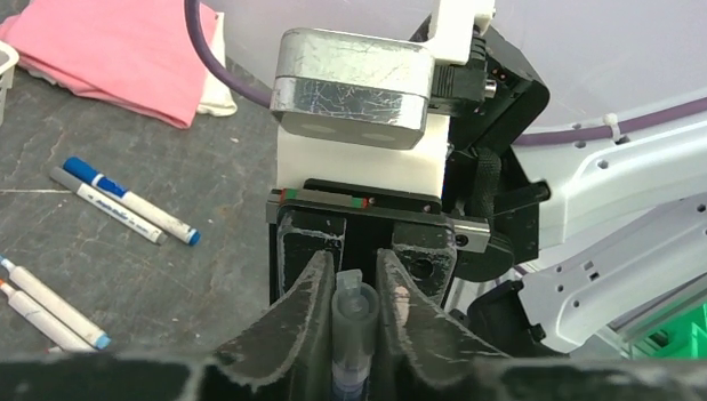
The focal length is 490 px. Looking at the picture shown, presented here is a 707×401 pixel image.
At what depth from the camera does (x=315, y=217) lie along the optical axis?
0.532 feet

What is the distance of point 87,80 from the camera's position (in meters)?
0.535

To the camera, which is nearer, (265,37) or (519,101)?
(519,101)

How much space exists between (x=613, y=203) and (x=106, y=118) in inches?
19.97

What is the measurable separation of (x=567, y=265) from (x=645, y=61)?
33.0cm

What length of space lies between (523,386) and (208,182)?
554 mm

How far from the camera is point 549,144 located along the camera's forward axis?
0.290 m

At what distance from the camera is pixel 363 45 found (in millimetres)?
128

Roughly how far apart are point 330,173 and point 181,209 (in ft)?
1.249

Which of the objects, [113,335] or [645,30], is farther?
[645,30]

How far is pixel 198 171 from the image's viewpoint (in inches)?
22.07

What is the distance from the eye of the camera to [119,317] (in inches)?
16.11

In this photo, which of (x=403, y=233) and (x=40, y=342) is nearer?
(x=403, y=233)

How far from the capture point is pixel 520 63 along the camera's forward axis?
0.695 feet

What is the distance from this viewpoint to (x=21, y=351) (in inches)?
14.08

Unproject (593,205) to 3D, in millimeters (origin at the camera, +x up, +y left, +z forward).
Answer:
(-3, -140, 285)

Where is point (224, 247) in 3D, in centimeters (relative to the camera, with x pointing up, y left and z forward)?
(-4.8, 13.2, 50.8)
